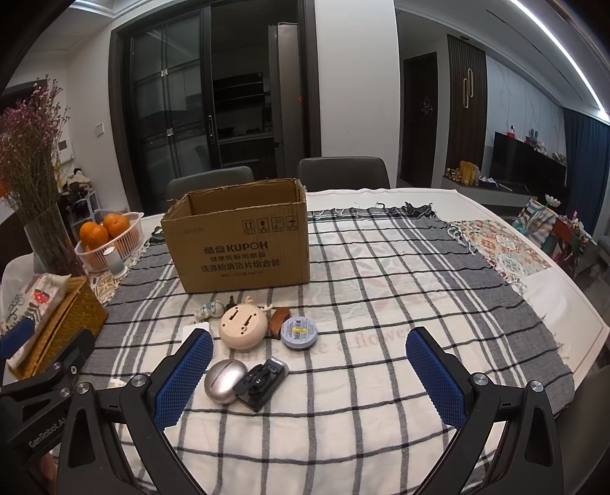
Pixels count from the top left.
Okay, the spot at pixel (230, 385) versus the spot at pixel (402, 197): which one's closer to the camera?
The spot at pixel (230, 385).
Looking at this photo, what's the depth of the spot at pixel (382, 429)?
7.9 in.
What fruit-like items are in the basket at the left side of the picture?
Oranges
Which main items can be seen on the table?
The table holds a cardboard box, a basket of orange fruit, a vase of dried flowers, a woven basket, a silver computer mouse and several other small objects.
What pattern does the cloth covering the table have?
The cloth has a checked pattern of dark lines on a white ground.
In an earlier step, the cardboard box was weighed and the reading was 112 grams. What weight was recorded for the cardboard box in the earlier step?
The recorded weight of the cardboard box was 112 grams.
Tell me whether the point seen at (260, 385) is closer to the camera than the spot at pixel (486, 259). True or false?
True.
